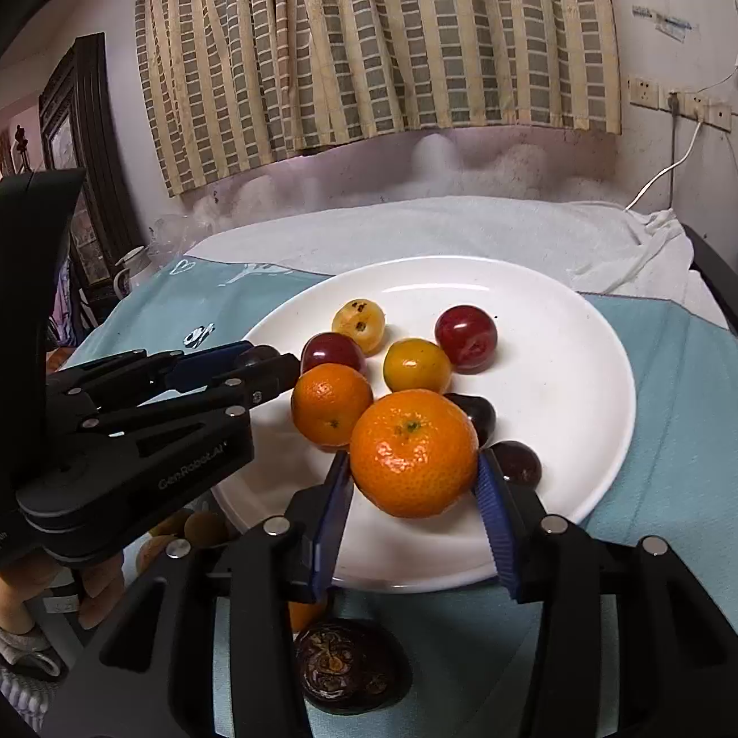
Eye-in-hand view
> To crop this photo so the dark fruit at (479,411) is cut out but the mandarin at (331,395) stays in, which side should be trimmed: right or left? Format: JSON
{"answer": "right"}
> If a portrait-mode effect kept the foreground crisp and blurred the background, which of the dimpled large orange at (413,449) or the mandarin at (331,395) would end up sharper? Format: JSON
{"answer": "the dimpled large orange"}
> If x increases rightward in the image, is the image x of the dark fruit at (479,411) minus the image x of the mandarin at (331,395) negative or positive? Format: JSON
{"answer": "positive"}
